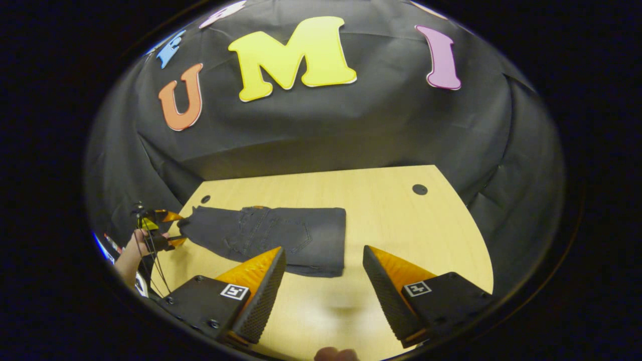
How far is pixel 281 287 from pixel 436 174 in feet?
2.244

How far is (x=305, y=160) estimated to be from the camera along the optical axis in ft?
2.005

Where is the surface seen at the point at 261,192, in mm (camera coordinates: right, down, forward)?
(-243, 38, 611)

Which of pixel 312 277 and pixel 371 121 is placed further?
pixel 371 121

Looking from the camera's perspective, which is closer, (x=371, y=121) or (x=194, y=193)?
(x=371, y=121)

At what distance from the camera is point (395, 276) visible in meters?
0.086

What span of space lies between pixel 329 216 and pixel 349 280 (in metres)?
0.195

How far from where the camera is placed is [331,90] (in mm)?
405

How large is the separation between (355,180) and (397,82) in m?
0.416

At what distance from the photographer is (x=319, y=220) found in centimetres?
41.6

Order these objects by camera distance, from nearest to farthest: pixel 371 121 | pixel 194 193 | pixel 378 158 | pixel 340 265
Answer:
1. pixel 340 265
2. pixel 371 121
3. pixel 378 158
4. pixel 194 193

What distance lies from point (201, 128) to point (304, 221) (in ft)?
1.952

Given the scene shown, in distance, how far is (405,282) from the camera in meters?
0.076

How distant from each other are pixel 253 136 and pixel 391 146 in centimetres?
50.5

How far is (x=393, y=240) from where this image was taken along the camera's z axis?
14.50 inches

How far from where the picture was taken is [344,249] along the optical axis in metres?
0.377

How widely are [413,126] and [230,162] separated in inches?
29.27

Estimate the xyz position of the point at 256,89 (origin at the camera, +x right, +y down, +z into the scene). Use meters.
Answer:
(-0.214, -0.349, 0.406)

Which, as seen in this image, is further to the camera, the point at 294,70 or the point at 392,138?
the point at 392,138

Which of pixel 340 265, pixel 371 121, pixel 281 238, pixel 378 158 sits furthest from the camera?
pixel 378 158

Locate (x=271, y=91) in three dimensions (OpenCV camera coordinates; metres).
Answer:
(-0.159, -0.335, 0.413)

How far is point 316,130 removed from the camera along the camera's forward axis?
1.656 ft

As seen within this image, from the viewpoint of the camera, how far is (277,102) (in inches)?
17.27
